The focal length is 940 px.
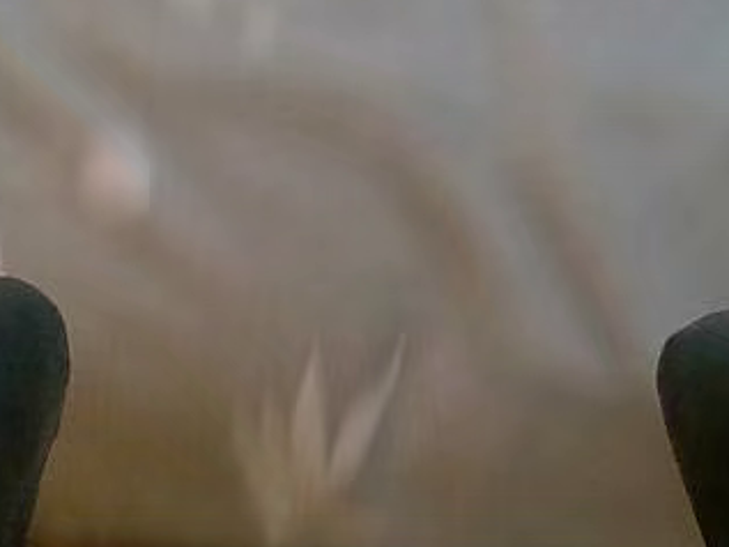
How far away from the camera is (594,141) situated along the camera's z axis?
28.1cm

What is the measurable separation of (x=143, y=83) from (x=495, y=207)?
108 mm

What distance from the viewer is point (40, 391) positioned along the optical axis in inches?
3.57

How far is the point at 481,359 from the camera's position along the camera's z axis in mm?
267

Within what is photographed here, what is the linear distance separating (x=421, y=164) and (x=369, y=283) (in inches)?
1.51

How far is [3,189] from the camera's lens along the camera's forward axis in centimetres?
25.5

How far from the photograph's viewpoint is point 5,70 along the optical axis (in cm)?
26.1

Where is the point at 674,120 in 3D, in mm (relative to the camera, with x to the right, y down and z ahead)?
(92, -46, 286)

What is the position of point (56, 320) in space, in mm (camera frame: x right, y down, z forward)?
(-34, 5, 101)

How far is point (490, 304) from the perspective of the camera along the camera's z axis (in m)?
0.269

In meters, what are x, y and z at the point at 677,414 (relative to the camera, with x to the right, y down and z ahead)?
(0.034, 0.015, 0.103)

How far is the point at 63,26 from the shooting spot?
10.44 inches

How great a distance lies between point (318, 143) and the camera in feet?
0.882

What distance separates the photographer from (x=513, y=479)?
27.1cm

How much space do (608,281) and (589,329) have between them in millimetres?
15

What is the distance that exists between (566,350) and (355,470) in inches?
2.74

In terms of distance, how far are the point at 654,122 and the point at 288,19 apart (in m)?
0.113
